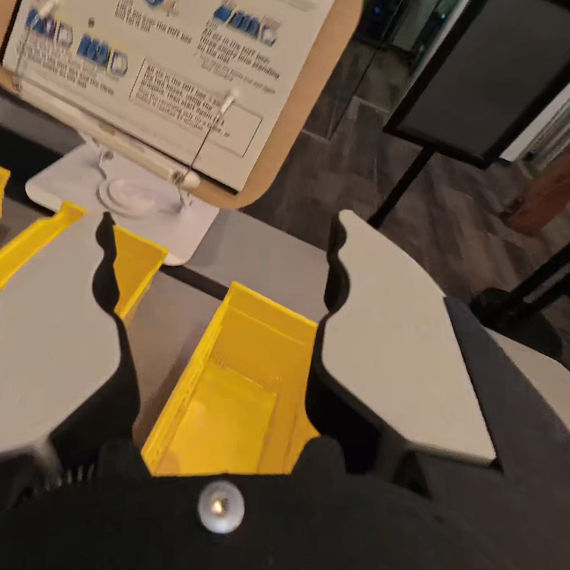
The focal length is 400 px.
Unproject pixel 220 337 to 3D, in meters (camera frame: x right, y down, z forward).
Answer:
(-0.066, 0.048, 0.383)

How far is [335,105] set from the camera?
3369mm

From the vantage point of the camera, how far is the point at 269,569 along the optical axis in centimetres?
5.0

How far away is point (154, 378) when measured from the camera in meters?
0.37

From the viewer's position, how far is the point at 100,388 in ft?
0.22

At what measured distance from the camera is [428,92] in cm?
74.0

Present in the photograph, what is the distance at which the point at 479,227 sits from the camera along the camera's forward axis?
8.988 feet

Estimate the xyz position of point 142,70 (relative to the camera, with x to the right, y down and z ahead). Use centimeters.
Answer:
(-13.6, -20.3, 33.2)

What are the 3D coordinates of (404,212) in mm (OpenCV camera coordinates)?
(688, -458, 2478)

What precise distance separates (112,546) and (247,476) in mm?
18

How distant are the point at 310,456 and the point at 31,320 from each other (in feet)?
0.20

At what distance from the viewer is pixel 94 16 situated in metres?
0.32

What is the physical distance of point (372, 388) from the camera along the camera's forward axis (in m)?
0.08

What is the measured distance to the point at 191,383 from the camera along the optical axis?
0.30 m
